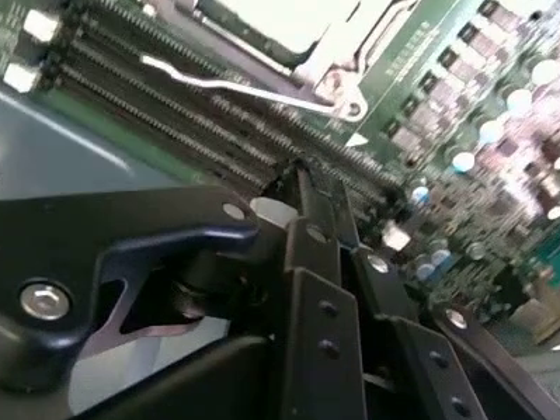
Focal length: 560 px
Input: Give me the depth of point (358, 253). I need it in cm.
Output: about 12.4 cm
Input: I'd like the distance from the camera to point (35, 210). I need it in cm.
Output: about 8.5 cm
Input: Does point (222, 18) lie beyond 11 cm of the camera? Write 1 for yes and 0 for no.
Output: 1
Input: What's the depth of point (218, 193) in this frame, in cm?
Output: about 11.6 cm
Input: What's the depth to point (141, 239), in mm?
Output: about 91 mm
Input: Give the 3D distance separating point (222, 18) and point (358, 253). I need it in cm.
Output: about 10.9 cm
